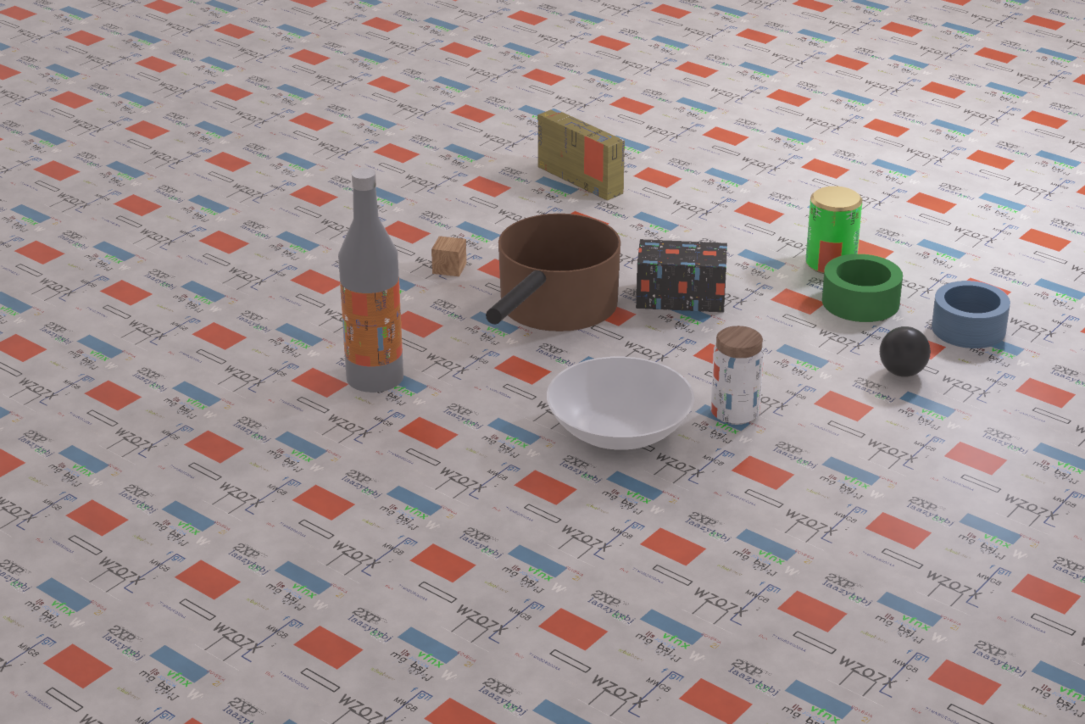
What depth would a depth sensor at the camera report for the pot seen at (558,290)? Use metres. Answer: Around 2.70 m.
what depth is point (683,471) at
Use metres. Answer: I'd say 2.45 m.
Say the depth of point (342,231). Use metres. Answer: About 2.98 m.
